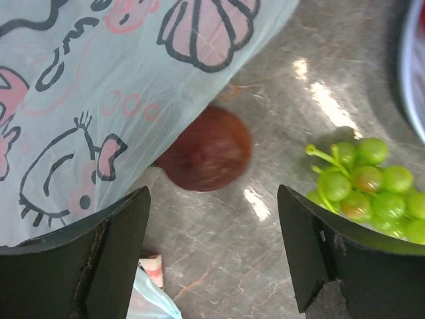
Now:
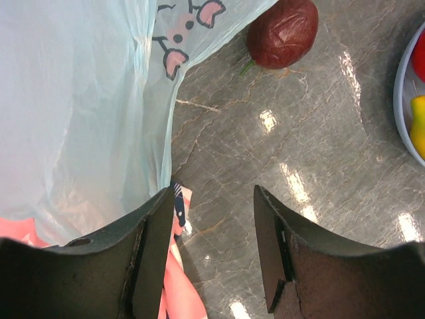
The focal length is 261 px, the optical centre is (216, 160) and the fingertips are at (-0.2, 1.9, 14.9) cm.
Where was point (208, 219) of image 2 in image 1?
[191, 274]
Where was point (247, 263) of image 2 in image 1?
[248, 309]
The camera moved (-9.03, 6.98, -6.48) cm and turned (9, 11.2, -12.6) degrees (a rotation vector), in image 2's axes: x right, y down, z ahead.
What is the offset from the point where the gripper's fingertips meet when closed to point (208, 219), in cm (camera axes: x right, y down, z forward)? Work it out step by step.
In image 1: (191, 274)
Lens distortion: small
With the camera's turn undone = (191, 274) rotated by (-9, -11.2, 12.6) degrees = (100, 319)
Parallax in x = 100 - 208 = -108 px
Pixels from centre = 100 - 216 = -116 px
Depth = (focal length × move right - pixels from centre × move ahead) / parallax = (261 × (-9.03) - (-116) × (-6.48)) / (-108) = (-2356.83 - 751.68) / (-108) = -3108.51 / (-108) = 28.8 cm
Right of the camera = (x - centre x) × depth / focal length = (208 - 216) × 28.8 / 261 = -0.9 cm
Down from the camera = (y - centre y) × depth / focal length = (219 - 160) × 28.8 / 261 = 6.5 cm
Offset = (right, down, depth) - fingertips = (-0.9, 6.5, 28.8) - (-0.2, 1.9, 14.9) = (-0.7, 4.6, 13.9) cm
Between the fingers? no
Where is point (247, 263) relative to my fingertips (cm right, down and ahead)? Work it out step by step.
In image 1: (248, 309)
Lens distortion: small
With the camera's turn undone = (248, 309) rotated by (-9, -11.2, 12.6) degrees = (156, 369)
Parallax in y = 369 - 263 = 106 px
Pixels from centre = 369 - 160 = 209 px
Depth = (focal length × move down - pixels from centre × move ahead) / parallax = (261 × 6.98 - 209 × (-6.48)) / 106 = (1821.78 - (-1354.32)) / 106 = 3176.1 / 106 = 30.0 cm
Right of the camera = (x - centre x) × depth / focal length = (247 - 216) × 30.0 / 261 = 3.6 cm
Down from the camera = (y - centre y) × depth / focal length = (263 - 160) × 30.0 / 261 = 11.8 cm
Offset = (right, down, depth) - fingertips = (3.6, 11.8, 30.0) - (-0.2, 1.9, 14.9) = (3.8, 9.9, 15.1) cm
Between the fingers? no
